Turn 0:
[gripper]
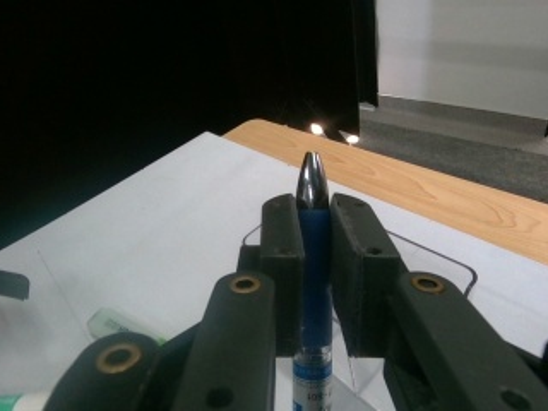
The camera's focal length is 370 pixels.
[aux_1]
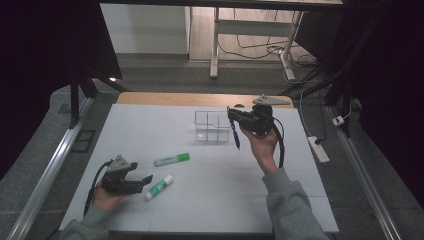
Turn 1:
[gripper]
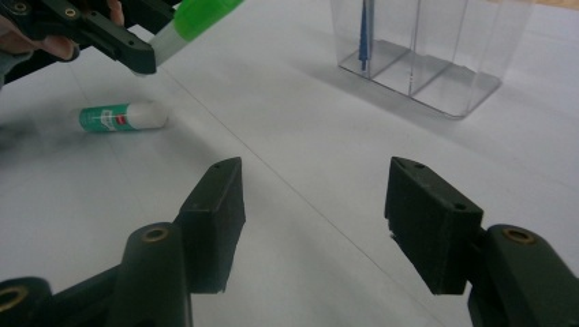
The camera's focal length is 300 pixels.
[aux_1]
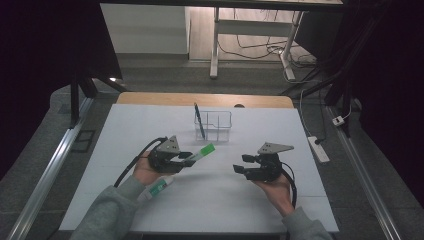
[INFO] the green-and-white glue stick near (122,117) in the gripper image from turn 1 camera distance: 0.27 m
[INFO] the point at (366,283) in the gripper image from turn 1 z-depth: 0.16 m
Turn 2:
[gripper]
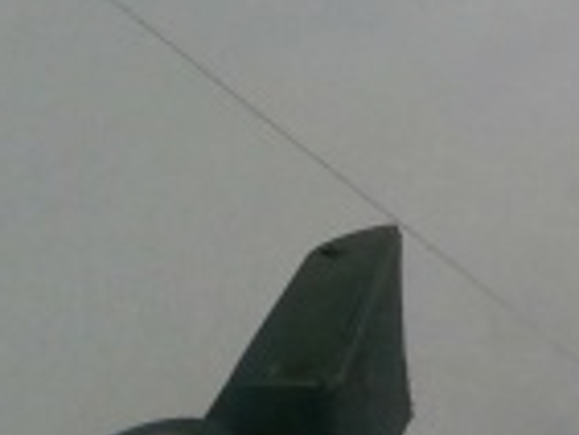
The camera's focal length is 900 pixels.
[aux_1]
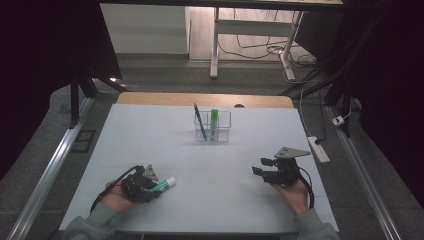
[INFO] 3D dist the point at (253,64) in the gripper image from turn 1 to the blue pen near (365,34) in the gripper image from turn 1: 0.13 m
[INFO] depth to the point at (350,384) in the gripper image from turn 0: 0.25 m
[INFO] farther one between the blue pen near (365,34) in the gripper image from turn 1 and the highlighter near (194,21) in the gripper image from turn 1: the blue pen
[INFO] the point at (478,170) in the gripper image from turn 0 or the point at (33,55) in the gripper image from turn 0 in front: the point at (33,55) in the gripper image from turn 0
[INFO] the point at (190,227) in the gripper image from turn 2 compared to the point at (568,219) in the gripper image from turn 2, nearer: the point at (568,219) in the gripper image from turn 2
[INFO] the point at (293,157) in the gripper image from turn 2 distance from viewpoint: 0.22 m
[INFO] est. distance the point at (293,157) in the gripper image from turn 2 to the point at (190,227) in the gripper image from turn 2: 0.03 m
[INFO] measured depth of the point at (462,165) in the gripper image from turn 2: 0.20 m
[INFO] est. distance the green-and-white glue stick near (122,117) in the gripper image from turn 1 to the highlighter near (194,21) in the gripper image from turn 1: 0.17 m
